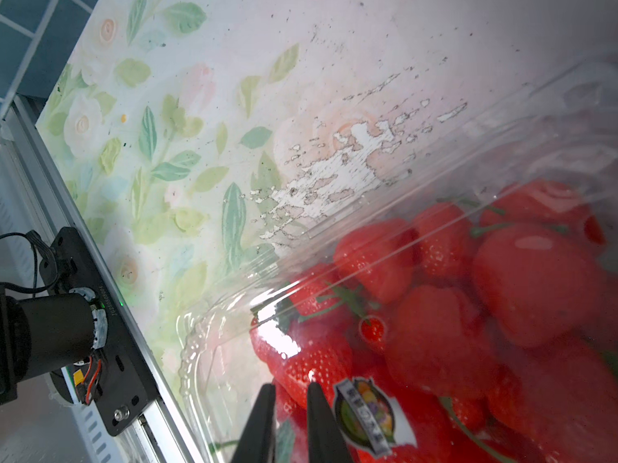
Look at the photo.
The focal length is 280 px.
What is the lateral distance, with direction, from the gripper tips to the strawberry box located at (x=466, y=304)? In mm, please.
right by 75
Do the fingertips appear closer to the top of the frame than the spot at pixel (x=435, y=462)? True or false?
true
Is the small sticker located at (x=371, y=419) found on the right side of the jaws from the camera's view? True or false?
true
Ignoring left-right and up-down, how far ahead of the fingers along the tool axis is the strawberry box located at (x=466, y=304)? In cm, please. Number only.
2.9
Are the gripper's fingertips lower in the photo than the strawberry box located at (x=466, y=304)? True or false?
true
